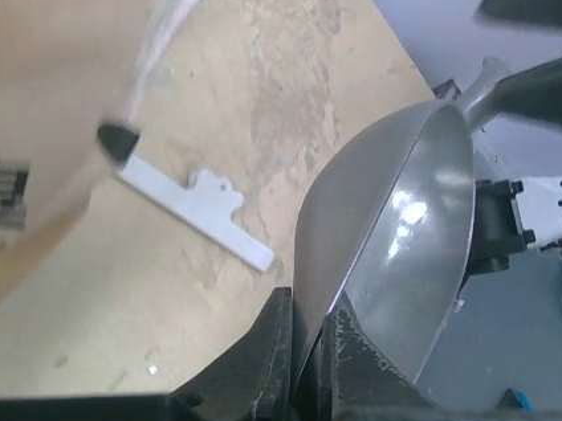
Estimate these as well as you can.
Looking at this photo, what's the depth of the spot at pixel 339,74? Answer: approximately 585 mm
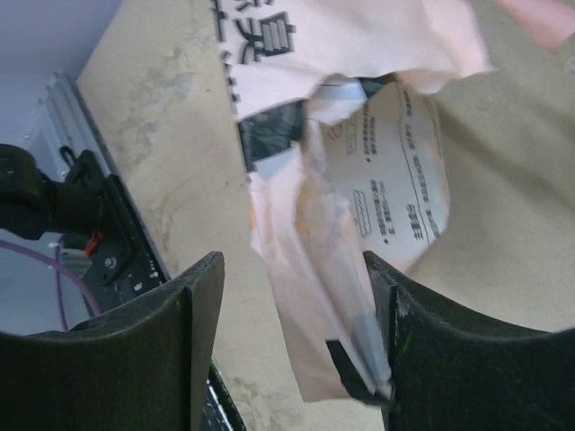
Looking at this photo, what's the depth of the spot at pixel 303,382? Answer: approximately 133 mm
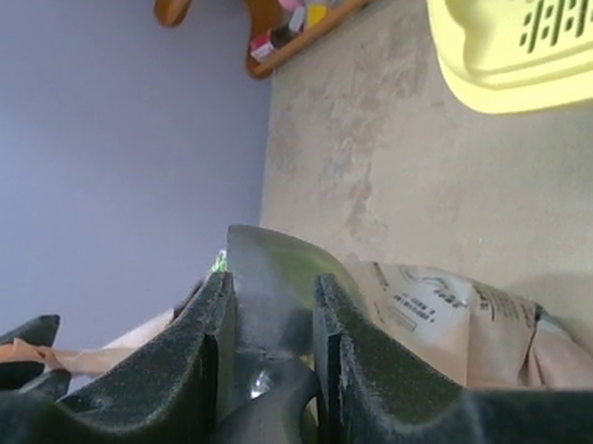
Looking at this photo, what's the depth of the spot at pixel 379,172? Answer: approximately 577 mm
